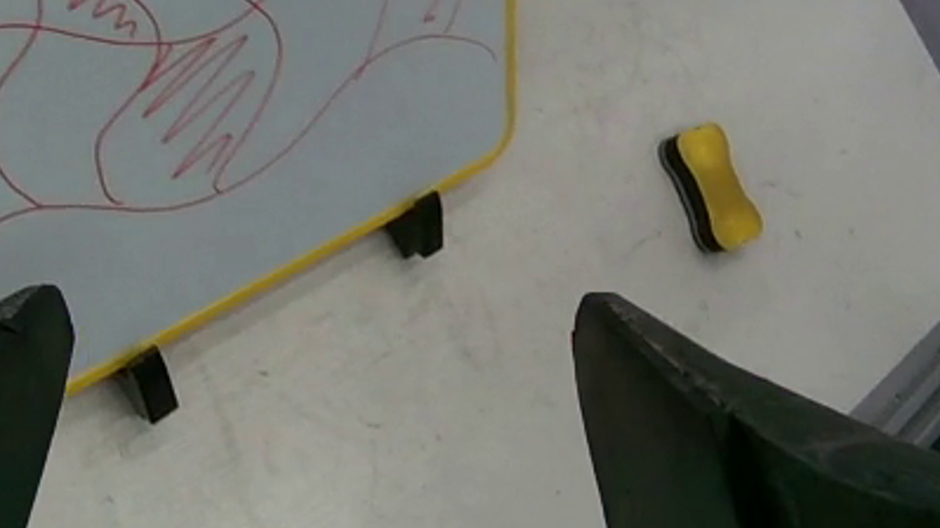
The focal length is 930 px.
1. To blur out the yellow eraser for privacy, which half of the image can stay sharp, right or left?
left
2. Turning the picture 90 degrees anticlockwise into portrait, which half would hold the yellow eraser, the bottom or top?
top
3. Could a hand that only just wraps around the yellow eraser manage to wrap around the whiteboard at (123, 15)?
no
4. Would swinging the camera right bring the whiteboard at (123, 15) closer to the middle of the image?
no
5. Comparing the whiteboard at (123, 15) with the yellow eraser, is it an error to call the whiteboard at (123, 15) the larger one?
no
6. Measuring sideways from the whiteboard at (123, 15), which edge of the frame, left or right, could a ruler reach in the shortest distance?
left
